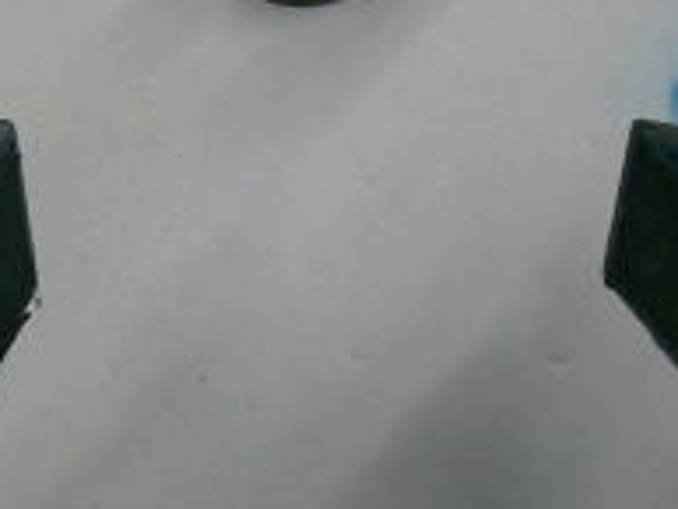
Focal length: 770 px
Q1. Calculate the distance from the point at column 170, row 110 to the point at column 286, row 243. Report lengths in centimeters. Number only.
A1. 5.5

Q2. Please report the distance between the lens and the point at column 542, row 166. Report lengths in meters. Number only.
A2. 0.156

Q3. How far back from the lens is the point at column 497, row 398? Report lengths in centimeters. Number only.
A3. 13.6

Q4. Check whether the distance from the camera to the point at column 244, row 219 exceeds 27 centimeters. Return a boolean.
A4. false

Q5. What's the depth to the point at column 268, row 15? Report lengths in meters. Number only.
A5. 0.200

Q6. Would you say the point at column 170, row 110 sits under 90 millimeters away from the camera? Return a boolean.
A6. false

